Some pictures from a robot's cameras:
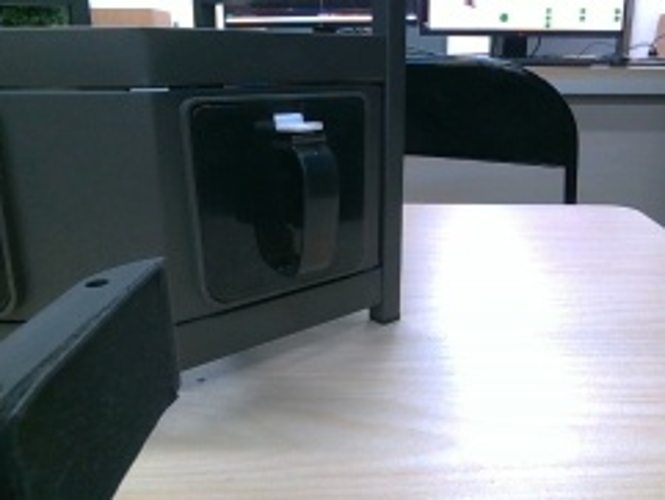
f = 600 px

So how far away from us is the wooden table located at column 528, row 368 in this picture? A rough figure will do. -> Depth: 24 cm.
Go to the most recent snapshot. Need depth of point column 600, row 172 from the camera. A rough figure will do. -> The camera is 157 cm from point column 600, row 172.
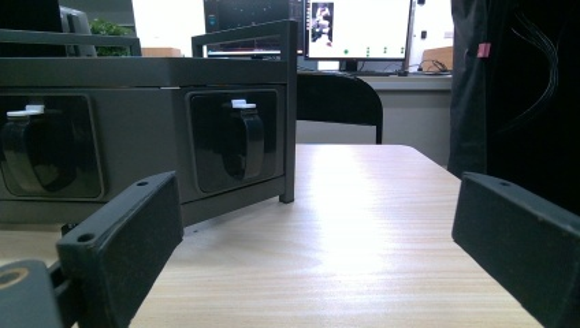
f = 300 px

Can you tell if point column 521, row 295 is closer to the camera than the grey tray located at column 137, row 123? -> Yes.
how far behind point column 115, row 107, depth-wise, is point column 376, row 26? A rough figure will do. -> Estimated 153 cm.
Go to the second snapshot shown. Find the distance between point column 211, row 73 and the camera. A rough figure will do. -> The depth is 20 cm.
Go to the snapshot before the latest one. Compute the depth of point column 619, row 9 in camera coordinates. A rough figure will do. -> Depth: 165 cm.
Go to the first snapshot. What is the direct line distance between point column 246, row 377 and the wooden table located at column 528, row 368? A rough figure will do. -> I get 11 cm.
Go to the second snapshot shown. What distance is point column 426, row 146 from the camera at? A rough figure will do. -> 165 cm from the camera.
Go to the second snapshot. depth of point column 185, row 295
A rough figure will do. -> 16 cm.
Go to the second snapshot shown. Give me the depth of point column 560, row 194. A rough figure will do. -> 118 cm, roughly.
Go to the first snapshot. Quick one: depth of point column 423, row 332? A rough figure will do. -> Around 28 cm.
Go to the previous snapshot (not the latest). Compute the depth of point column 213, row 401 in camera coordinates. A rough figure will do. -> Estimated at 23 cm.
